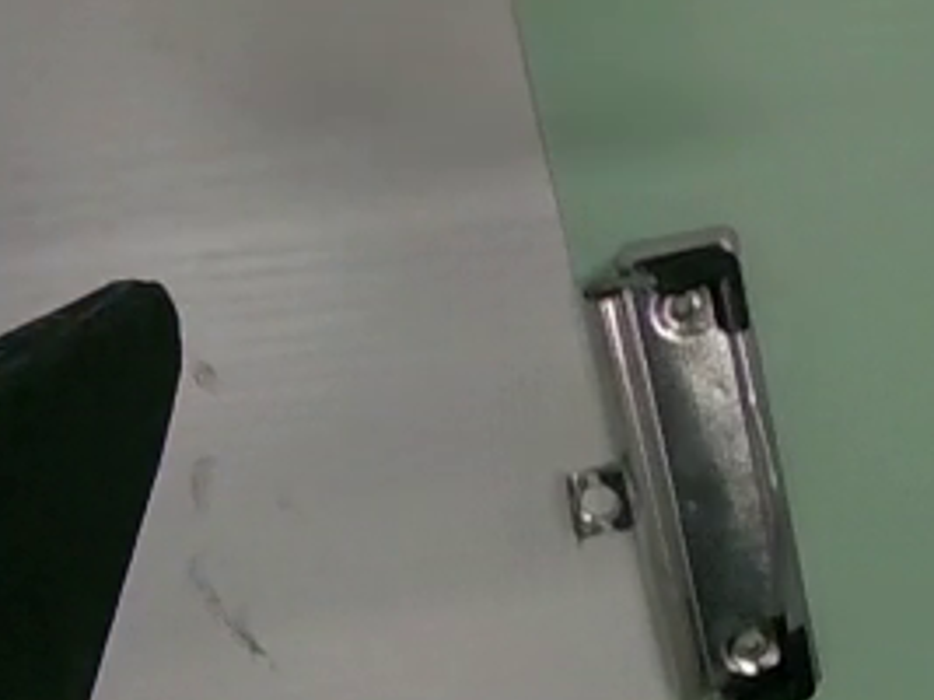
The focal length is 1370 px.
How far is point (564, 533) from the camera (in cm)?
26.1
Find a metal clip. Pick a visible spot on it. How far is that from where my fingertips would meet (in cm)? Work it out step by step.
Where the fingertips would meet: at (578, 304), depth ≈ 14.9 cm
Metal clip: at (704, 495), depth ≈ 25.7 cm
Ahead = object depth − fingertip depth = 25.7 − 14.9 = 10.8 cm
Right of the fingertips ≈ 1.9 cm
Down from the fingertips ≈ 4.8 cm
Distance = √(ahead² + right² + down²) = √(10.8² + 1.9² + 4.8²) = 12.0 cm
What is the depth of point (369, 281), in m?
0.244
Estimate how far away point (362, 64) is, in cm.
23.5
